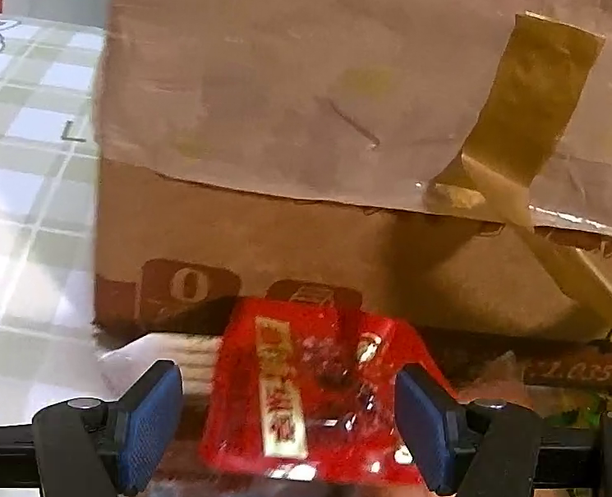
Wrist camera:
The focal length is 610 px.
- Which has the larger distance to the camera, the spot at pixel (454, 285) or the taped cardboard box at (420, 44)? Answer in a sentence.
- Between the spot at pixel (454, 285) and the taped cardboard box at (420, 44), the more distant from the lens is the spot at pixel (454, 285).
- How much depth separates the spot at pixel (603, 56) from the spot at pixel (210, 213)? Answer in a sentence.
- The difference in camera distance, the spot at pixel (210, 213) minus the spot at pixel (603, 56), is 0.037 m.
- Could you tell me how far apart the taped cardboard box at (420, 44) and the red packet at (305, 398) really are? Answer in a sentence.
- Measured point to point, the taped cardboard box at (420, 44) and the red packet at (305, 398) are 0.103 m apart.
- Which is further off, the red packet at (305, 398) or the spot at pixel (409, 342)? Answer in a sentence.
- Between the red packet at (305, 398) and the spot at pixel (409, 342), the greater distance from the camera belongs to the spot at pixel (409, 342).
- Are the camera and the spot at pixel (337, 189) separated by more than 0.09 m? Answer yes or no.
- Yes
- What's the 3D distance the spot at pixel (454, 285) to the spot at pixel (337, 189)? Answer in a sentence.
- From the spot at pixel (454, 285) to the spot at pixel (337, 189) it is 0.064 m.
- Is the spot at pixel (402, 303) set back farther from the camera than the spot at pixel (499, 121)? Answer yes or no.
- Yes
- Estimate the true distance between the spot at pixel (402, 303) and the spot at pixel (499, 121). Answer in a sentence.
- The distance from the spot at pixel (402, 303) to the spot at pixel (499, 121) is 0.082 m.
